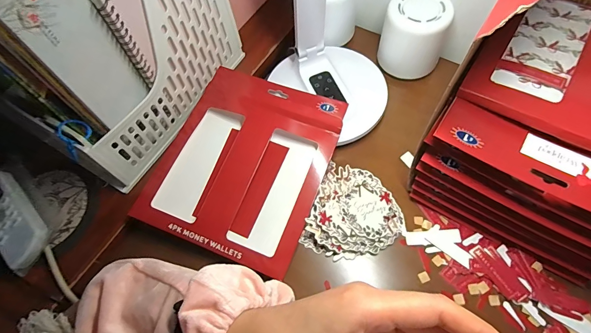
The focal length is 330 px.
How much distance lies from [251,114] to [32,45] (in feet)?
0.72

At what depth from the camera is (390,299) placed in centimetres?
17.5

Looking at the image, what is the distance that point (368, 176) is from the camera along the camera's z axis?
41.1 cm

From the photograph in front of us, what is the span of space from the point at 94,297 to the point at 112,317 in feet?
0.08

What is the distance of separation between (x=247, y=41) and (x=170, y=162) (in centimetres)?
23.5

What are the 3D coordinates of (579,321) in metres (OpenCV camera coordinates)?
(0.285, 0.155, 0.335)

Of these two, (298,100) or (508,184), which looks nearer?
(508,184)

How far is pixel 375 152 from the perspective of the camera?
0.44 metres

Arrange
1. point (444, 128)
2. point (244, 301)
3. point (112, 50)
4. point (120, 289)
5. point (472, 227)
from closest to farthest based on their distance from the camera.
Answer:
point (244, 301)
point (120, 289)
point (444, 128)
point (112, 50)
point (472, 227)

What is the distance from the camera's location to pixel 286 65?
489mm

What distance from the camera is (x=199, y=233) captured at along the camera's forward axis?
1.229ft

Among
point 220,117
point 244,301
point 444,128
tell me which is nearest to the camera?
point 244,301

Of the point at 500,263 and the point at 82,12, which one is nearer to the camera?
the point at 82,12

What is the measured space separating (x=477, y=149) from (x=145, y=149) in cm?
36.6

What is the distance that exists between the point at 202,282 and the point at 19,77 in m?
0.26

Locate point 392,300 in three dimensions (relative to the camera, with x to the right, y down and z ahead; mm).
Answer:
(51, 70, 174)

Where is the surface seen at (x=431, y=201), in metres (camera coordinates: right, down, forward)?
(0.160, 0.041, 0.395)

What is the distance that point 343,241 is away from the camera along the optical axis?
37.3 cm

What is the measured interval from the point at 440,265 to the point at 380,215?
0.08 meters

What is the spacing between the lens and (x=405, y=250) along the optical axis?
0.38 meters

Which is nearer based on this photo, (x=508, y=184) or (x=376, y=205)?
(x=508, y=184)

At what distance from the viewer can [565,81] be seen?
0.972ft

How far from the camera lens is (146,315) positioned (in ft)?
0.80
